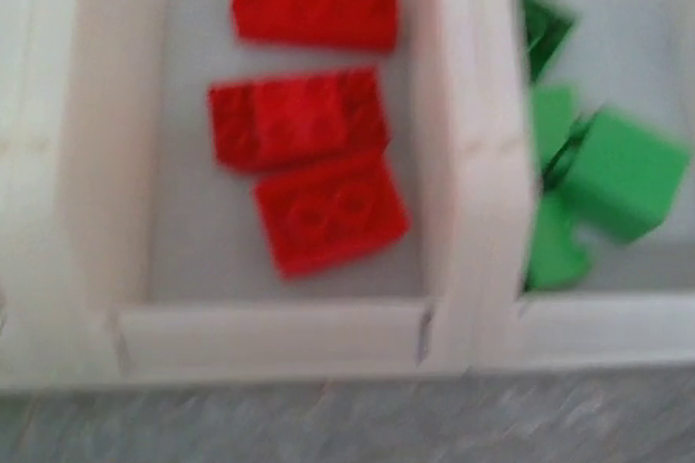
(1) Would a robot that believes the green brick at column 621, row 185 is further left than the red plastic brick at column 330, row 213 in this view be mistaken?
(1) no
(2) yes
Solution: (2)
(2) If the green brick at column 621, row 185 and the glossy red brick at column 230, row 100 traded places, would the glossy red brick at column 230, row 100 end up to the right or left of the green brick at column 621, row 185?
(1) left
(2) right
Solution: (2)
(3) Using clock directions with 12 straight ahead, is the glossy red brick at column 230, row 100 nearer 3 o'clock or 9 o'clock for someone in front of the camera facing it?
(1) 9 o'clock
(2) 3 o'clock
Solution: (2)
